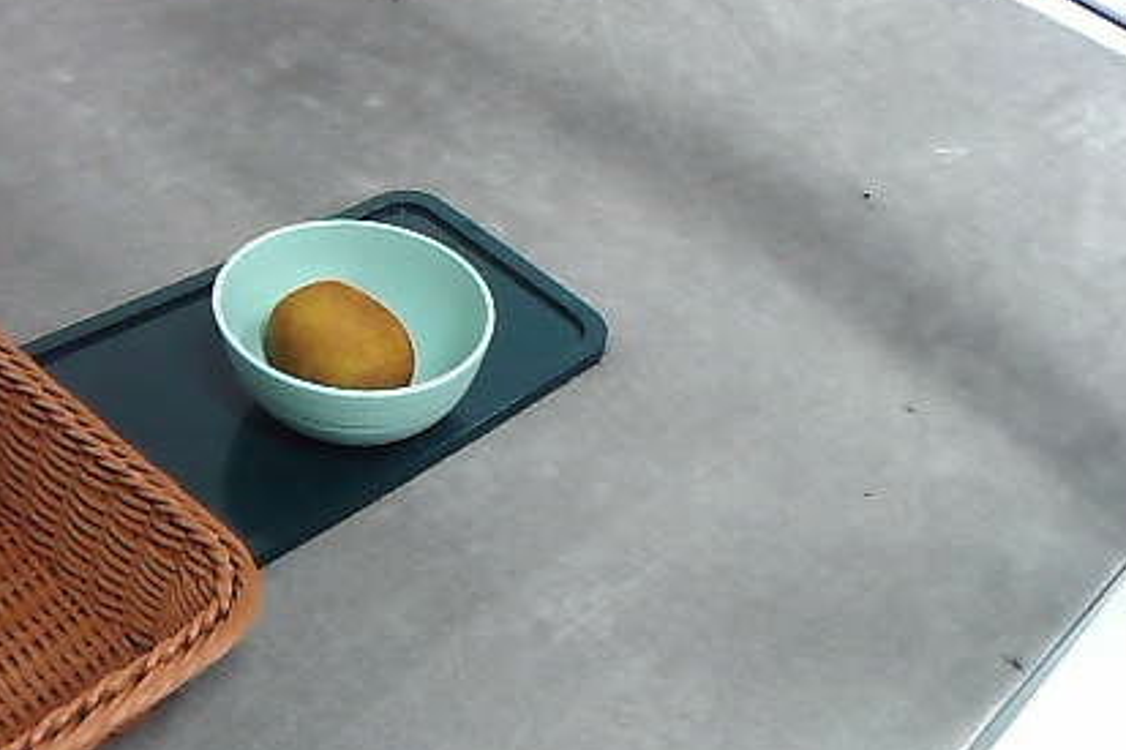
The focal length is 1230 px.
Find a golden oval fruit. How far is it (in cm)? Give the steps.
Pixel: (339, 334)
Edge pixels: (265, 334), (407, 334)
Apparent size = 407 - 265 = 142 px
Physical size ≈ 6.2 cm
Depth = focal length × physical size / apparent size = 1230 × 6.2 / 142 = 53.7 cm
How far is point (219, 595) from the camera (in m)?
0.41
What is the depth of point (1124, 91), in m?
0.94
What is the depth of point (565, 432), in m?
0.59
